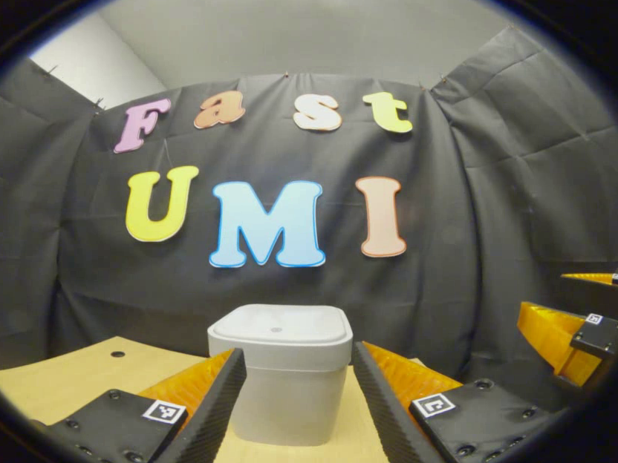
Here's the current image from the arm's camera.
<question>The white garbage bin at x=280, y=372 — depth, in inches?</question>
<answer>roughly 10.9 inches</answer>
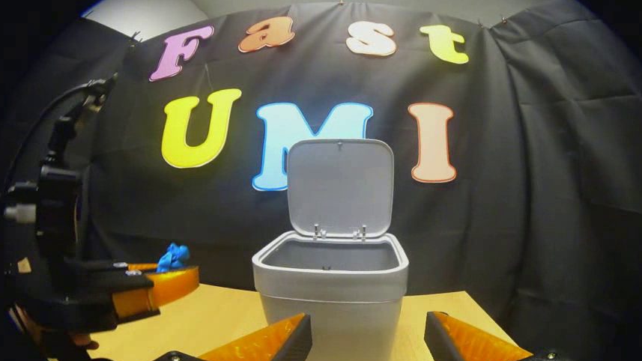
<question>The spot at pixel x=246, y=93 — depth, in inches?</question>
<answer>roughly 28.1 inches</answer>
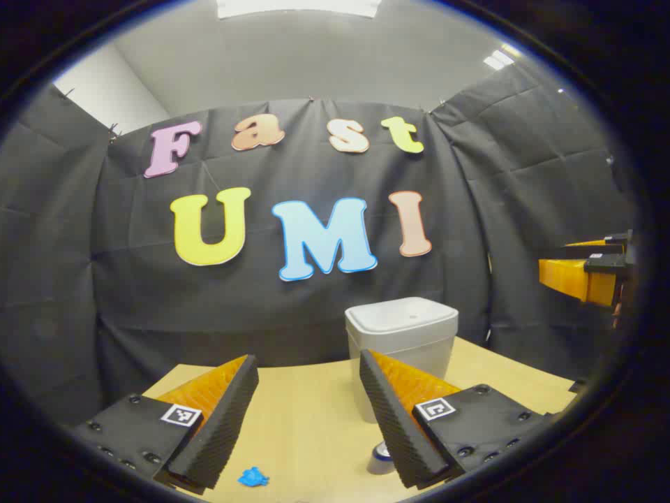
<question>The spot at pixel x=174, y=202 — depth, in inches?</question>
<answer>roughly 30.5 inches</answer>
